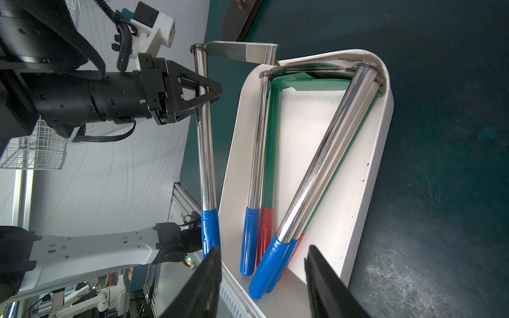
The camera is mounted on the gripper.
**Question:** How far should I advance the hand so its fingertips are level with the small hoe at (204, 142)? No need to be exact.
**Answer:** 7 inches.

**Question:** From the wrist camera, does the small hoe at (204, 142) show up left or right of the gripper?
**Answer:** Left.

